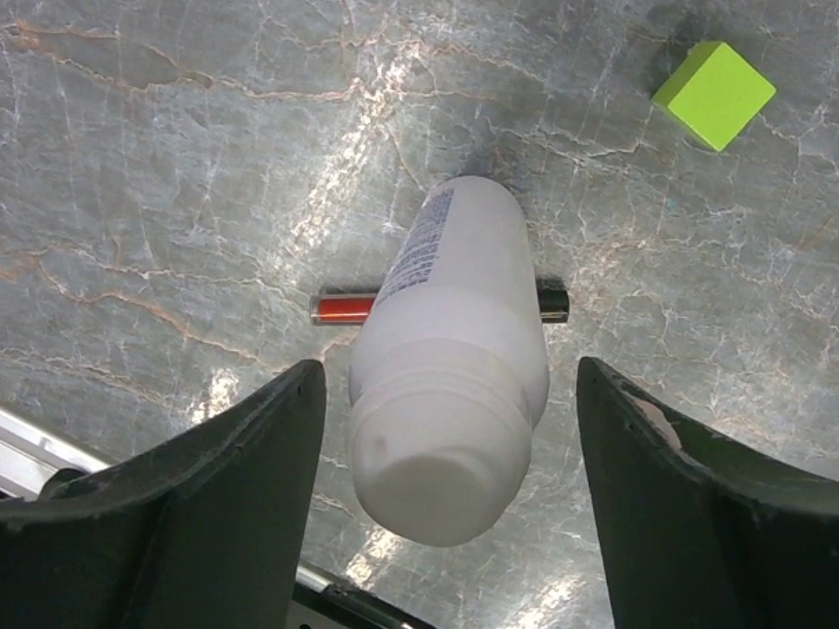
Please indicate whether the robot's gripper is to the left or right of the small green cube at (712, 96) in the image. left
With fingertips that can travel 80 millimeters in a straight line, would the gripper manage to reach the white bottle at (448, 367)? yes
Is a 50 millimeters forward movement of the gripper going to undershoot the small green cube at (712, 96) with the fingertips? yes
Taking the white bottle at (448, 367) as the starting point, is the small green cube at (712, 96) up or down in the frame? up
